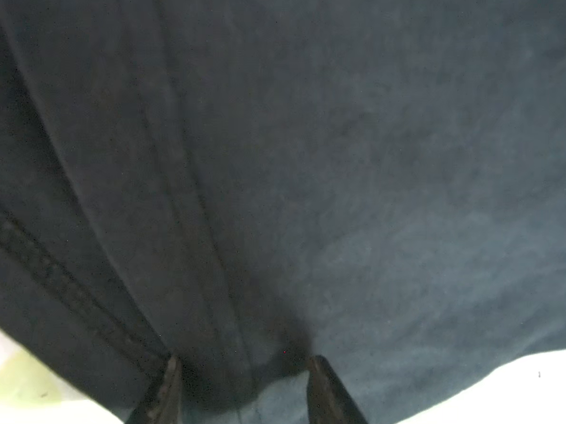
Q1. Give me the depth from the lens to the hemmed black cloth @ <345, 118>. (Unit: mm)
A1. 78 mm

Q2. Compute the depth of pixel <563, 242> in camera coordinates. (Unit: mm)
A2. 115 mm

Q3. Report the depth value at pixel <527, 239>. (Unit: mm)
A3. 109 mm

